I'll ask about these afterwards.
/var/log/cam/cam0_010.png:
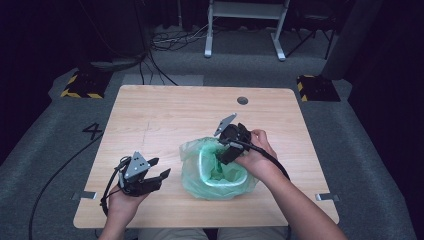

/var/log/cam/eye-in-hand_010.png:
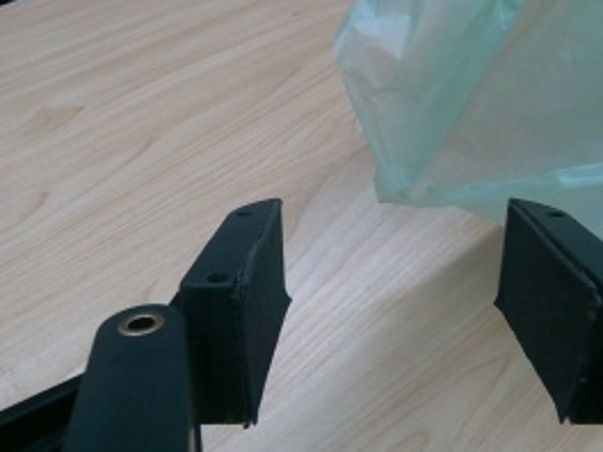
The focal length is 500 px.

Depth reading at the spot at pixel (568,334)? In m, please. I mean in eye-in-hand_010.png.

0.079 meters

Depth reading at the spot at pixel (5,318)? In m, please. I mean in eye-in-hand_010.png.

0.240 meters

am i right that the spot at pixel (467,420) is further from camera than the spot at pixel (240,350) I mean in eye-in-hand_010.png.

yes

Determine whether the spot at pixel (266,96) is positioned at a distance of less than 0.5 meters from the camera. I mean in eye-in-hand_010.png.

yes

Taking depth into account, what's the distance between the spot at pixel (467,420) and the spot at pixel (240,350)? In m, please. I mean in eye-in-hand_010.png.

0.140 meters

